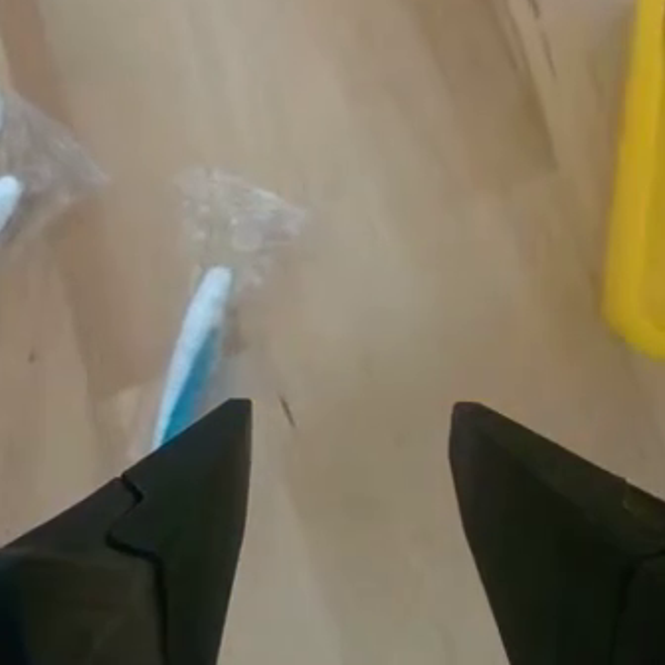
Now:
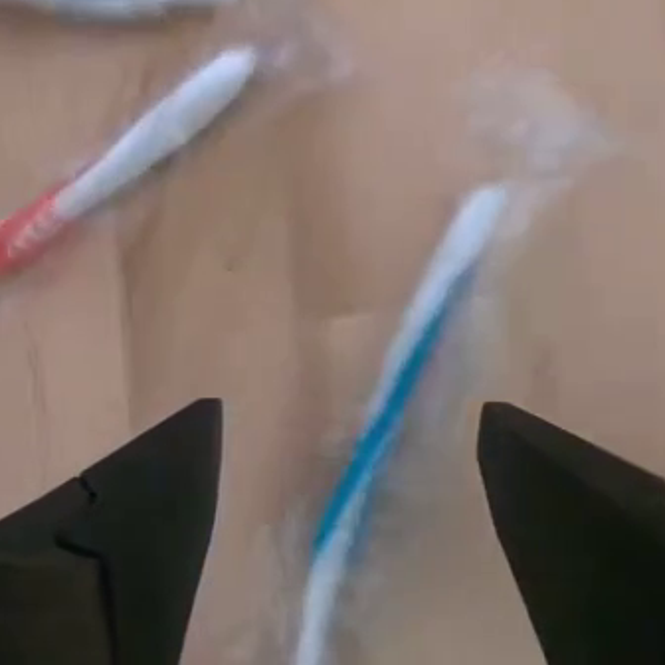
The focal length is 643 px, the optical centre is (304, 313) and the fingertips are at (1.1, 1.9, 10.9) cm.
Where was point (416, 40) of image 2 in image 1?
[149, 151]
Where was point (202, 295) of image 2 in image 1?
[12, 388]
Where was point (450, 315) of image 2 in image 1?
[202, 376]
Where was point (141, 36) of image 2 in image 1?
out of view
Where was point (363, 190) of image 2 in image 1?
[123, 282]
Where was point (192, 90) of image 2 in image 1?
out of view
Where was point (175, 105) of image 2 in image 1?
out of view
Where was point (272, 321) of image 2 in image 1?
[71, 402]
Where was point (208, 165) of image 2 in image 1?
out of view
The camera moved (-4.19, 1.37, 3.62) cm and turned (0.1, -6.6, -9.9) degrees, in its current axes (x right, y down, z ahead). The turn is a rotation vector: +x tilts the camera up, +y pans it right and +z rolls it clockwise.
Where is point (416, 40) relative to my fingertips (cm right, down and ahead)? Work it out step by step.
Match in image 1: (149, 151)
Lens distortion: small
Without the rotation = (149, 151) rotated by (-0.1, 6.6, 9.9) degrees = (255, 138)
Parallax in x = 255 - 416 = -161 px
Pixels from centre = 255 - 304 = -49 px
Depth = (focal length × move right - pixels from centre × move ahead) / parallax = (643 × (-4.19) - (-49) × 3.62) / (-161) = (-2694.17 - (-177.38)) / (-161) = -2516.79 / (-161) = 15.6 cm
Right of the camera = (x - centre x) × depth / focal length = (416 - 304) × 15.6 / 643 = 2.7 cm
Down from the camera = (y - centre y) × depth / focal length = (40 - 313) × 15.6 / 643 = -6.6 cm
From the fingertips = (right, down, depth) - fingertips = (2.7, -6.6, 15.6) - (1.1, 1.9, 10.9) = (1.6, -8.5, 4.7) cm
Between the fingers? no
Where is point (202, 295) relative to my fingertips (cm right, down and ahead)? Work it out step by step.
Match in image 1: (12, 388)
Lens distortion: small
Without the rotation = (12, 388) rotated by (-0.1, 6.6, 9.9) degrees = (89, 343)
Parallax in x = 89 - 202 = -113 px
Pixels from centre = 89 - 304 = -215 px
Depth = (focal length × move right - pixels from centre × move ahead) / parallax = (643 × (-4.19) - (-215) × 3.62) / (-113) = (-2694.17 - (-778.3)) / (-113) = -1915.87 / (-113) = 17.0 cm
Right of the camera = (x - centre x) × depth / focal length = (202 - 304) × 17.0 / 643 = -2.7 cm
Down from the camera = (y - centre y) × depth / focal length = (295 - 313) × 17.0 / 643 = -0.5 cm
From the fingertips = (right, down, depth) - fingertips = (-2.7, -0.5, 17.0) - (1.1, 1.9, 10.9) = (-3.8, -2.4, 6.1) cm
Between the fingers? no
